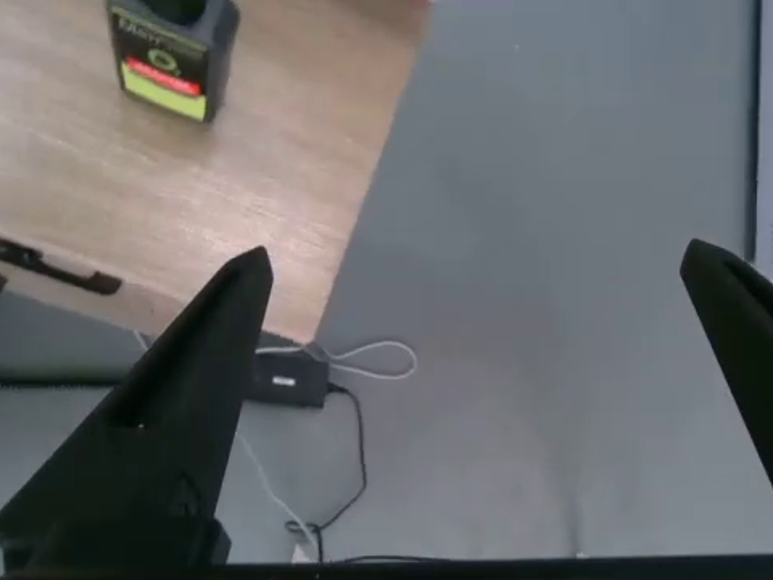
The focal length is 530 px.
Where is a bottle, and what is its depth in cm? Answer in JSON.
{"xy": [171, 34], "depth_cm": 29.4}
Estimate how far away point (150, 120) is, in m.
0.37
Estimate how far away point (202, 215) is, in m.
0.38
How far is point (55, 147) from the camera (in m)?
0.34
